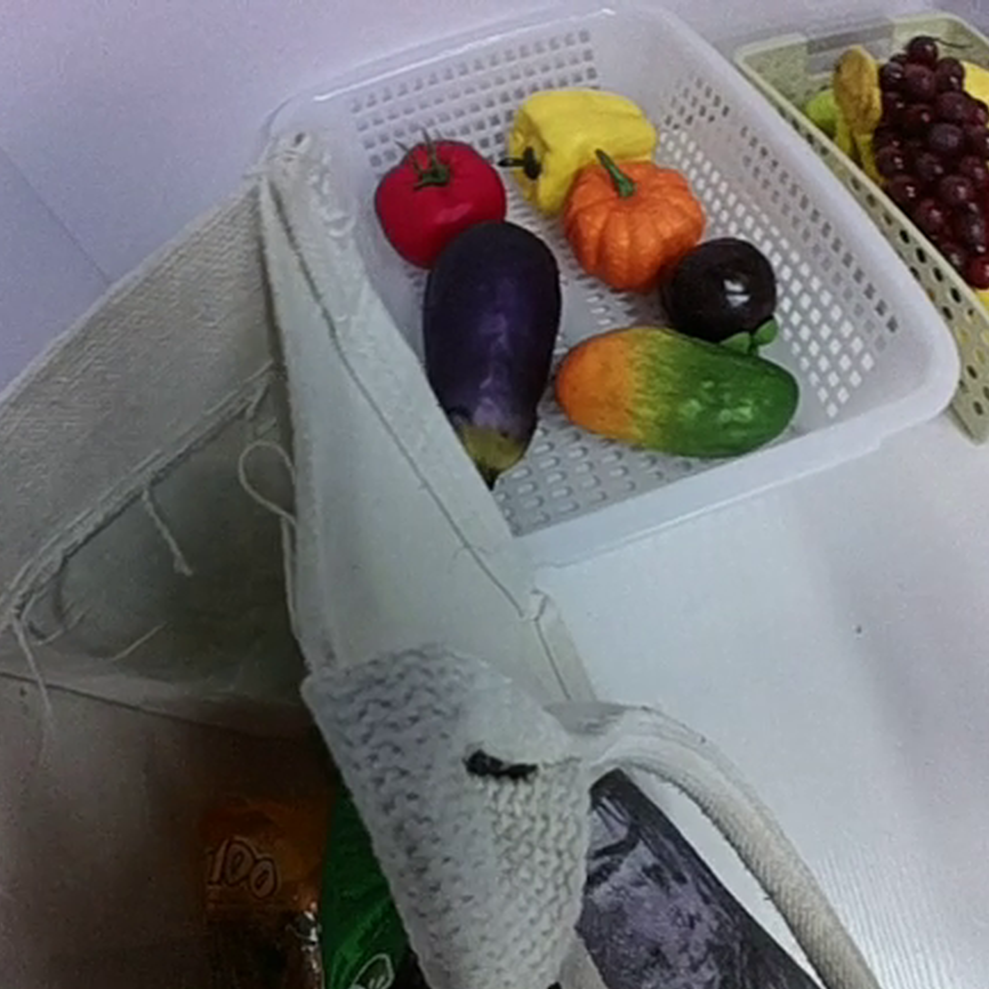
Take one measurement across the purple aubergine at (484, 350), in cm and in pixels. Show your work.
True size ≈ 6.6 cm
Edges: (425, 342), (551, 360)
Size in the image = √((551 - 425)² + (360 - 342)²) = 127 px
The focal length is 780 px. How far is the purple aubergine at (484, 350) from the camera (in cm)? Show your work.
Distance from the camera = focal length · true size / size in the image = 780 · 6.6 / 127 = 40.5 cm
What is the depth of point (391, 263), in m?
0.447
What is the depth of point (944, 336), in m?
0.287
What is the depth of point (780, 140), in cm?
34.9
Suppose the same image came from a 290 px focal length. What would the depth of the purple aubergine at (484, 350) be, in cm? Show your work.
Distance from the camera = focal length · true size / size in the image = 290 · 6.6 / 127 = 15.1 cm
